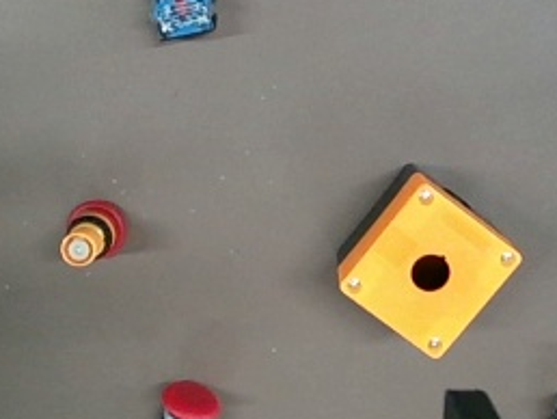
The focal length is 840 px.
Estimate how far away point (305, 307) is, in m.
0.539
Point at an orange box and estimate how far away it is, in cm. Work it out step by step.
Location: (422, 264)
Opposite edges: (380, 319), (469, 207)
Size in the image = √((469 - 380)² + (319 - 207)²) = 143 px
Physical size ≈ 8.0 cm
Distance = focal length · physical size / size in the image = 840 · 8.0 / 143 = 47.0 cm
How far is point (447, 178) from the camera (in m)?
0.522
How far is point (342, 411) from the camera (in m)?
0.549
